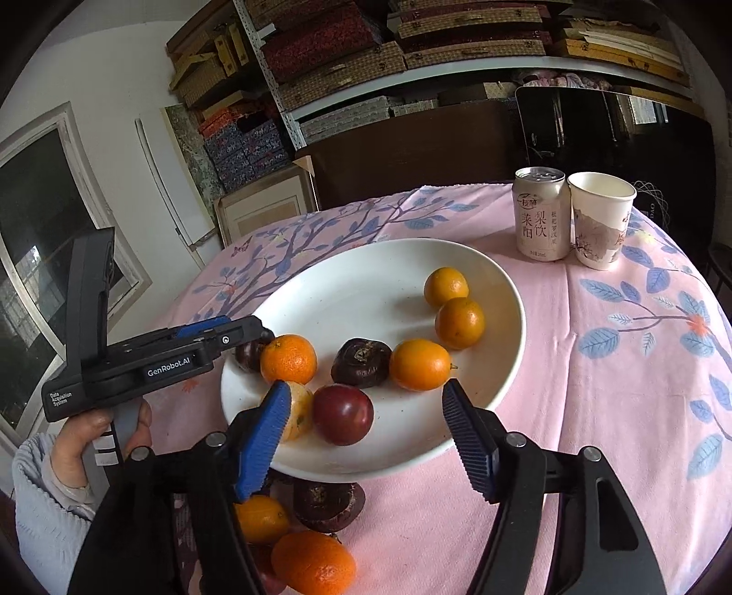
distance between the red plum near (343, 414) and the paper cup near (600, 220) (cm) ... 26.2
the paper cup near (600, 220) observed depth (cm) ... 17.7
range the drink can near (542, 213) to the dark fruit near (327, 504) (cm) ... 29.0
the white plate near (366, 279) depth (from camera) (cm) ... 30.8
depth difference (the drink can near (542, 213) farther than the dark fruit near (327, 504)) (cm) ... 8.5
the red plum near (343, 414) depth value (cm) ... 15.5
